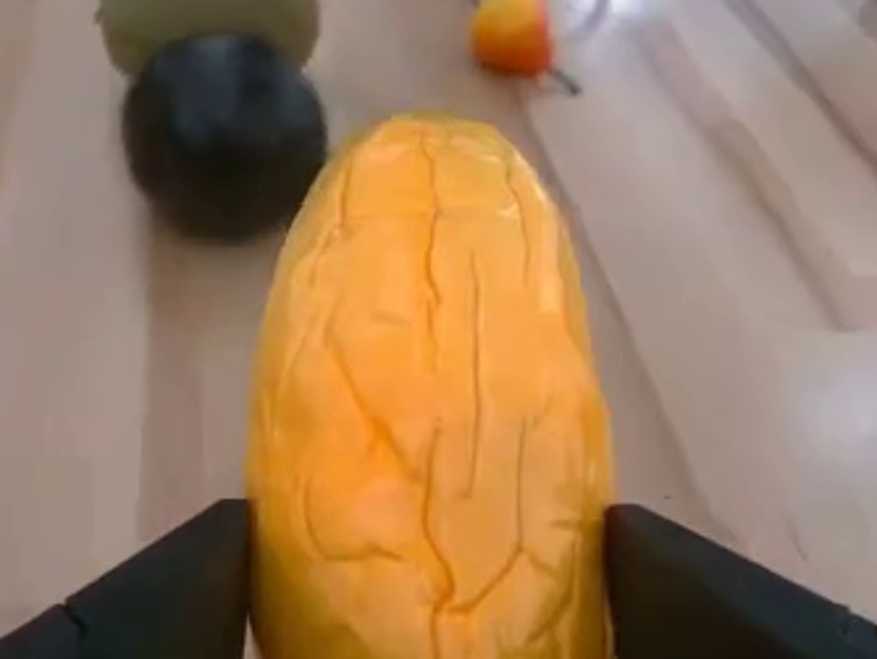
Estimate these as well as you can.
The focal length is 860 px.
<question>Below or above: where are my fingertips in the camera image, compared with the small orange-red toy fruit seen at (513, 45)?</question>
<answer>below</answer>
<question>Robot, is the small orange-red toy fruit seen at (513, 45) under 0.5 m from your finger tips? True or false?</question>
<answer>true</answer>
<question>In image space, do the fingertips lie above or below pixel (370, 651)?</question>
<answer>above</answer>
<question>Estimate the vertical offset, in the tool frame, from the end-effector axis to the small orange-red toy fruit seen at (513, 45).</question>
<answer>0.064 m up</answer>
